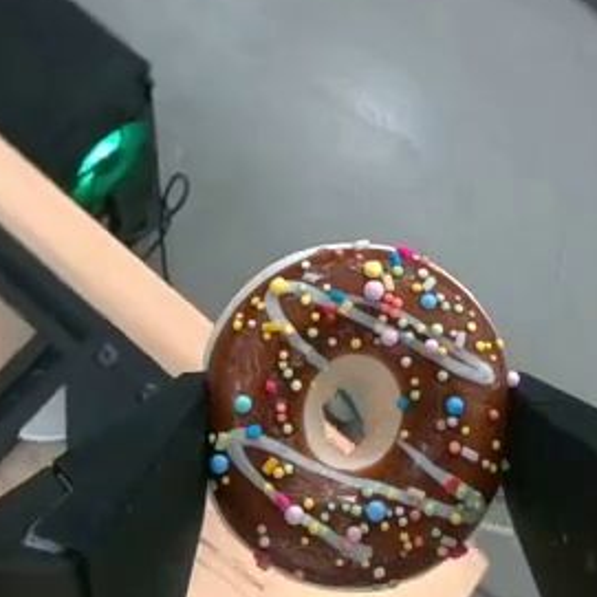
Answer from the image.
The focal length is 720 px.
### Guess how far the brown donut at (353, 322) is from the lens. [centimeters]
9.8 centimeters.

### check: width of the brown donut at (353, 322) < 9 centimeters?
Yep.

